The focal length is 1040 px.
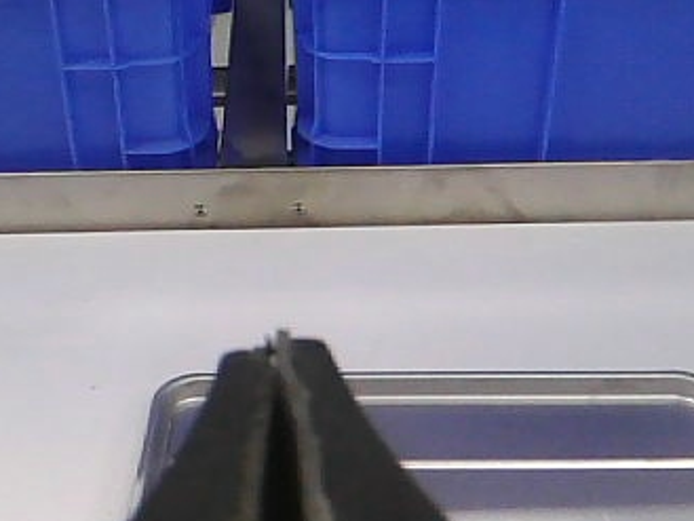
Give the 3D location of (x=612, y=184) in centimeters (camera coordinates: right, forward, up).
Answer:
(14.7, 59.2, 4.3)

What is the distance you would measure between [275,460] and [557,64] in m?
0.493

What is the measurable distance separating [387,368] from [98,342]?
136 millimetres

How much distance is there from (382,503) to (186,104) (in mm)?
500

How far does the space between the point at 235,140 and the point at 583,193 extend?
0.654 ft

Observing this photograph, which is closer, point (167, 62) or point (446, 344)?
point (446, 344)

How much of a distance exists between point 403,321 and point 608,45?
18.5 centimetres

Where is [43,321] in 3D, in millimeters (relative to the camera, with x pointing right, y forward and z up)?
(-148, 503, -30)

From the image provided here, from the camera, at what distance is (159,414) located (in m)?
0.433

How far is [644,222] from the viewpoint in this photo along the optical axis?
0.600 metres

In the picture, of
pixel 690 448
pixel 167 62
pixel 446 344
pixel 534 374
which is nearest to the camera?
pixel 690 448

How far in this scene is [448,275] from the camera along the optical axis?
0.547m

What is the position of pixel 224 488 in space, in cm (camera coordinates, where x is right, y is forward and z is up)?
(-1.0, 8.5, -1.8)

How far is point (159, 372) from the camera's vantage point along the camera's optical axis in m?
0.469

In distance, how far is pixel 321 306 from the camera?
1.698ft

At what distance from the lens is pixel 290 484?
0.306ft

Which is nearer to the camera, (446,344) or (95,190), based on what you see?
(446,344)

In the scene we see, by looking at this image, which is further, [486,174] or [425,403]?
[486,174]

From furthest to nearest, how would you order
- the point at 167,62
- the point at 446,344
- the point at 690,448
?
the point at 167,62 → the point at 446,344 → the point at 690,448

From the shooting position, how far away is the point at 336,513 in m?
0.082

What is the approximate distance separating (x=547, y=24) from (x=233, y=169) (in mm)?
186

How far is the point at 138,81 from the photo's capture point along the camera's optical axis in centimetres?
55.0

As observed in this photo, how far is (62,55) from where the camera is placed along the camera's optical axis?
53.7cm
